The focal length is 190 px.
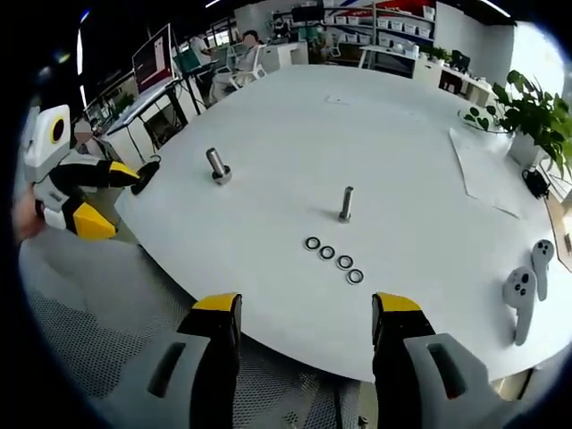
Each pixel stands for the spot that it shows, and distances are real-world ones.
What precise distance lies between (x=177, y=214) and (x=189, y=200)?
3.6 centimetres

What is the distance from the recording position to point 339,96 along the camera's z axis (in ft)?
1.68

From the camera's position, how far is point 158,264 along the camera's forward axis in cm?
24.1

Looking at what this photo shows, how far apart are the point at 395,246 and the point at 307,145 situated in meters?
0.25

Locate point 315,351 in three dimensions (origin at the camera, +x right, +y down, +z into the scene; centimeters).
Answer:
(1.7, 14.9, 16.2)

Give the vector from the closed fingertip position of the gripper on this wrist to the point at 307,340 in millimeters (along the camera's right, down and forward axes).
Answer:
(-2, 82, 43)

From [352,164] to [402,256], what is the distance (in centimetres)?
17.9

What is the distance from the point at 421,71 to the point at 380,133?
8.834ft

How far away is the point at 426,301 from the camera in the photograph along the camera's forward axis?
6.78 inches

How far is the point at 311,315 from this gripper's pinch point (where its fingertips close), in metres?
0.08

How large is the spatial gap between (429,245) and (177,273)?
36.4cm

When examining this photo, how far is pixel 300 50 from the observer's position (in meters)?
2.90

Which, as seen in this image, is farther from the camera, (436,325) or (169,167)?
(169,167)

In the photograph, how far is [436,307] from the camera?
6.47 inches

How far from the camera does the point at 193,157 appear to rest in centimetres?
39.7

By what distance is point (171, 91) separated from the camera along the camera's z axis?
0.57 metres

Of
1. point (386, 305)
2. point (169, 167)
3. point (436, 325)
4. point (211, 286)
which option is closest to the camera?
point (386, 305)

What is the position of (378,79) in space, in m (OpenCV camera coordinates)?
(0.363, -0.615, 0.653)

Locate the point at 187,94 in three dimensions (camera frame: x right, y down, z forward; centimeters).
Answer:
(-142.5, -150.3, 172.9)

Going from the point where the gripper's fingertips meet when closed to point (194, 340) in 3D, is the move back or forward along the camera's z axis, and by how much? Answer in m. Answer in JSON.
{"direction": "back", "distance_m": 0.073}

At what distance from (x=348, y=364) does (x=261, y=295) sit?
12.9 centimetres

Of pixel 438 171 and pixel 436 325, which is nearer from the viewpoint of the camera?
pixel 436 325

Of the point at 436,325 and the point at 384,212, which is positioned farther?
the point at 384,212

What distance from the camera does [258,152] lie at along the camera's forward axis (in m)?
0.37

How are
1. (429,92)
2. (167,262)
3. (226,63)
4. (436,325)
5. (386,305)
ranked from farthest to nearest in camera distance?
(226,63) → (429,92) → (167,262) → (436,325) → (386,305)

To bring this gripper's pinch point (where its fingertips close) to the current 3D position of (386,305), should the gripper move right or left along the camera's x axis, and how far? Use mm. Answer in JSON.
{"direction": "right", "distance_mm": 31}

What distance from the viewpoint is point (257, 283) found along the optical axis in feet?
0.70
